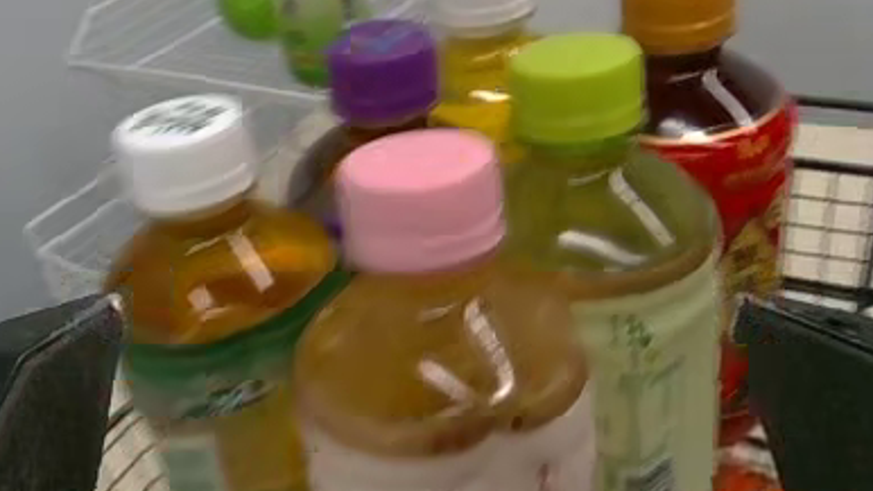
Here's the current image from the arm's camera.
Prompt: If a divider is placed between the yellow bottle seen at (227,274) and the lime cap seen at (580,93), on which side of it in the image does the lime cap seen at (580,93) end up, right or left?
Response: right

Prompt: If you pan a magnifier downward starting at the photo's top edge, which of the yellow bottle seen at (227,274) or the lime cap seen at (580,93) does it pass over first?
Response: the lime cap

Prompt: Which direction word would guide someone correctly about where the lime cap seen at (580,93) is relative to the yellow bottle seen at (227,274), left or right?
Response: right

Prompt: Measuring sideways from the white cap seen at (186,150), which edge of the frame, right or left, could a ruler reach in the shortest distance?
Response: left

